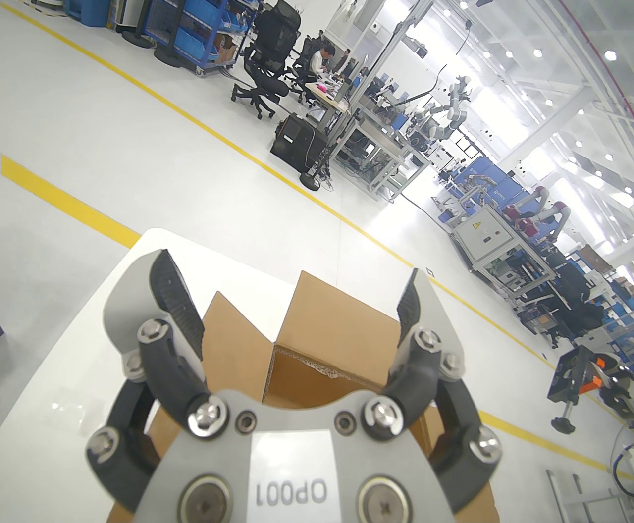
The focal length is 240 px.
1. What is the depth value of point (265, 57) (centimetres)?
292.7 centimetres
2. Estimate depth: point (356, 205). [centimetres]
317.2 centimetres
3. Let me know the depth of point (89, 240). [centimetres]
109.8 centimetres
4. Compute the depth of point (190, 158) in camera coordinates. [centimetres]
186.9 centimetres
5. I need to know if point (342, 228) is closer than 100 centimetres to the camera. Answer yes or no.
No
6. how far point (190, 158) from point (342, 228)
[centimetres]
156.3 centimetres
